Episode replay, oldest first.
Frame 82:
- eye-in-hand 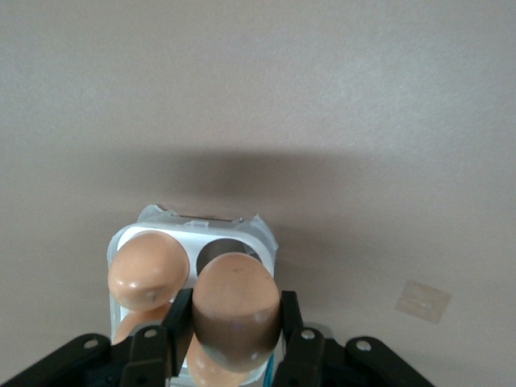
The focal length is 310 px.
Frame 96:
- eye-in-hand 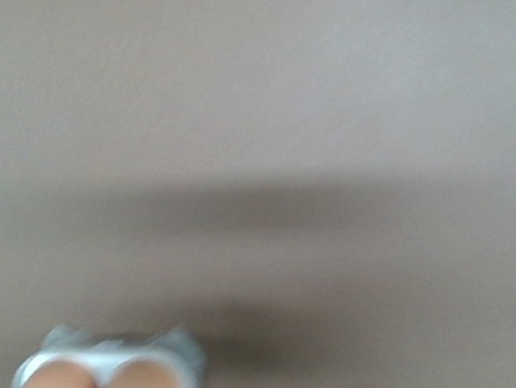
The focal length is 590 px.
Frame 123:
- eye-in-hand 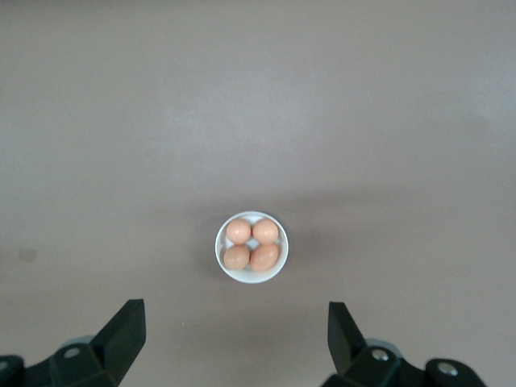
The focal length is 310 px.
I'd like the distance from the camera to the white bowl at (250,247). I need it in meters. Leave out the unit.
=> 0.538
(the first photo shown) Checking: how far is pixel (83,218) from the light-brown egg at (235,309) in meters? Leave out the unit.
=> 0.157
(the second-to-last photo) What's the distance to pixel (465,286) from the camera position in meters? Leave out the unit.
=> 0.322
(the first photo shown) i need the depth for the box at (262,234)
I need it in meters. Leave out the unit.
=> 0.197
